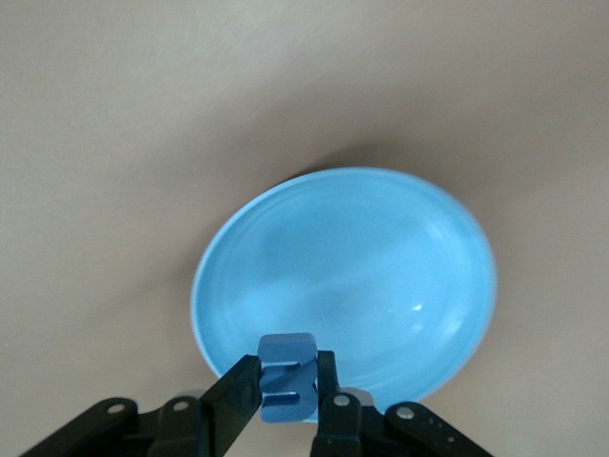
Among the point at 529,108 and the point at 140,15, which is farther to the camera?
the point at 529,108

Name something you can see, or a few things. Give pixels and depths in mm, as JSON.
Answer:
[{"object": "blue plate", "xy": [382, 248], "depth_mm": 247}]

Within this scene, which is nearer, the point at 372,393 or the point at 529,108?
the point at 529,108

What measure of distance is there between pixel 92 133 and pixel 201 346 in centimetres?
14.5

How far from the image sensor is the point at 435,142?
229mm

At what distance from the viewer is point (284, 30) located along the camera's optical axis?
199 millimetres

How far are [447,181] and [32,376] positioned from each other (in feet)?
1.079

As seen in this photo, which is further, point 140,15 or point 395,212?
point 395,212

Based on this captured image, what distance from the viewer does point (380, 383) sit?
0.925 ft

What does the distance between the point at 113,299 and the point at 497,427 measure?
1.134 feet

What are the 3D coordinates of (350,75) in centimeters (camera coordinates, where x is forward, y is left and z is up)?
(21.0, -2.5, 9.0)

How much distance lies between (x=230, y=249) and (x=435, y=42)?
0.562 ft

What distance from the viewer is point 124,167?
0.721ft

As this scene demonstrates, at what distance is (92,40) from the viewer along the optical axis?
7.61 inches

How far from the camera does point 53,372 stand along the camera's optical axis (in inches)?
10.71

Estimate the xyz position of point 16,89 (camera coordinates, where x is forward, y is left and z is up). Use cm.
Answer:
(19.9, 15.8, 7.8)

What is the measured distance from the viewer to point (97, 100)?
205 mm

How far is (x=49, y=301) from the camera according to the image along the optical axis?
0.819 feet
